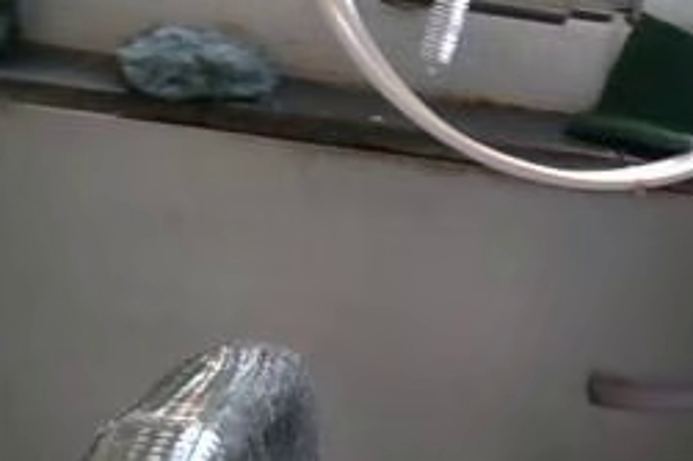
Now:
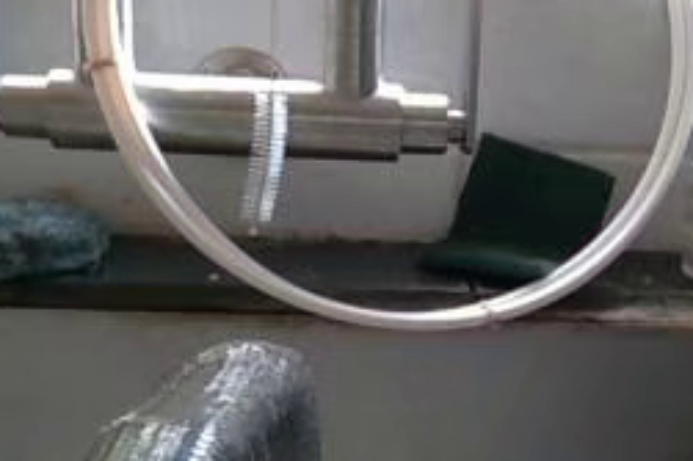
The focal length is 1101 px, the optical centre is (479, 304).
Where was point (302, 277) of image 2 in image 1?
[462, 125]
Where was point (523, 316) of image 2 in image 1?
[667, 186]
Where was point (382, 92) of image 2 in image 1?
out of view
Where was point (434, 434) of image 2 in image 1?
[566, 293]
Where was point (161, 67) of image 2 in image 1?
out of view
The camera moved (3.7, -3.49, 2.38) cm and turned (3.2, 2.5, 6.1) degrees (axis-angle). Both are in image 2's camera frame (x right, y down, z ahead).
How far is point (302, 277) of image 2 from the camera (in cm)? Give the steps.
Same point in image 1: (462, 125)
Lens distortion: small
Corrected for the turn = (462, 125) rotated by (-3.2, -2.5, -6.1) degrees = (399, 193)
Disparity in x = 399 - 302 = 97 px
Pixels from centre = 399 - 479 = -80 px
Depth = (focal length × move right - pixels from centre × move ahead) / disparity = (1101 × 3.7 - (-80) × 2.38) / 97 = (4073.7 - (-190.4)) / 97 = 4264.1 / 97 = 44.0 cm
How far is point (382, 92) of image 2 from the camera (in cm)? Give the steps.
Same point in image 1: out of view, so can't triangulate
Estimated depth ≈ 42.8 cm
